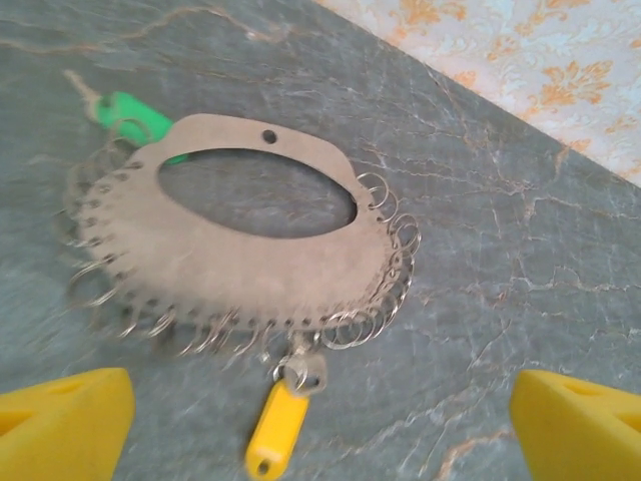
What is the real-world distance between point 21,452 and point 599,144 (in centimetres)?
45.5

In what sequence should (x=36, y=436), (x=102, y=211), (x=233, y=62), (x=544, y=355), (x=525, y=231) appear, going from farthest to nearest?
(x=525, y=231) → (x=544, y=355) → (x=233, y=62) → (x=102, y=211) → (x=36, y=436)

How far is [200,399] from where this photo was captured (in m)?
0.187

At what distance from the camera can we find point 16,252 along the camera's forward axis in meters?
0.172

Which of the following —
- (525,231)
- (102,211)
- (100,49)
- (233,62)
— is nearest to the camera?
(102,211)

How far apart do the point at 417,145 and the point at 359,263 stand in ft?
0.355

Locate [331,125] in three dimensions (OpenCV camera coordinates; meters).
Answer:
(0.010, -0.076, 0.258)

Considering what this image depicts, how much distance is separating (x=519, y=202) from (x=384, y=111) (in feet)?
0.438

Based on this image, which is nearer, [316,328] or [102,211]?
[102,211]

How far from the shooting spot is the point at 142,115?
0.668ft

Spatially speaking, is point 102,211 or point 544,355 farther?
point 544,355

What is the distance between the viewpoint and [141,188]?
0.639ft

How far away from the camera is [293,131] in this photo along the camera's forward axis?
239mm

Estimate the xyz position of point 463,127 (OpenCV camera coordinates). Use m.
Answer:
(0.116, -0.089, 0.308)

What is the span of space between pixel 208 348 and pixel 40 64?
0.542 feet

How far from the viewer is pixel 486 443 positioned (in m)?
0.244

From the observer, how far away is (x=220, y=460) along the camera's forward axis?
0.183m

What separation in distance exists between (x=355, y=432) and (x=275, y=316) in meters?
0.078

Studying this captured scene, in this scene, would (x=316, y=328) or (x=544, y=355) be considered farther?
(x=544, y=355)

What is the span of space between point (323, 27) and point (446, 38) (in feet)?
0.319

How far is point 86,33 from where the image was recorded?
0.209 metres

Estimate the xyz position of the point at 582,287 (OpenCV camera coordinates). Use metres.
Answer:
(0.217, 0.037, 0.317)

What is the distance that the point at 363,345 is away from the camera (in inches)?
8.94
